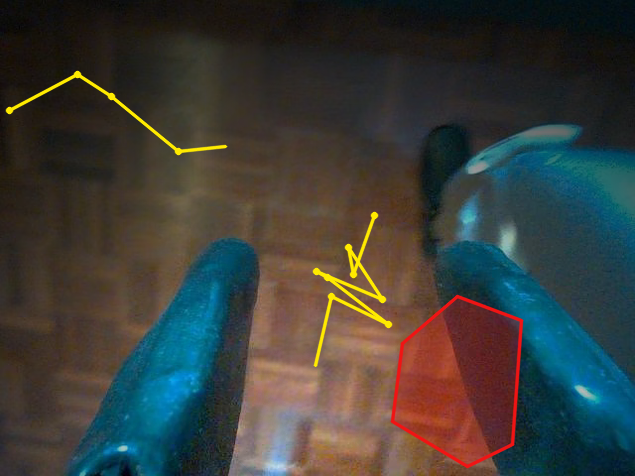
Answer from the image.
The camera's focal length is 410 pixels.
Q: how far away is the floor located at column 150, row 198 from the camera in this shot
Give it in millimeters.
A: 633 mm
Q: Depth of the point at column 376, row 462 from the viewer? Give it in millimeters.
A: 742 mm
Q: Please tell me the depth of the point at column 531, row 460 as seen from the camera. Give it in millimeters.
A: 62 mm
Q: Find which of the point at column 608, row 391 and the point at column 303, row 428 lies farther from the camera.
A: The point at column 303, row 428
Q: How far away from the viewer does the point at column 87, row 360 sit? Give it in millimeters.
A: 729 mm
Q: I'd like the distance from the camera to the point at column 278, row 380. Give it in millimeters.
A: 709 mm
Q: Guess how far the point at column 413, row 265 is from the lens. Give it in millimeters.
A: 637 mm
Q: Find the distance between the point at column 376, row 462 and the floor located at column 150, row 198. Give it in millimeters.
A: 623 mm
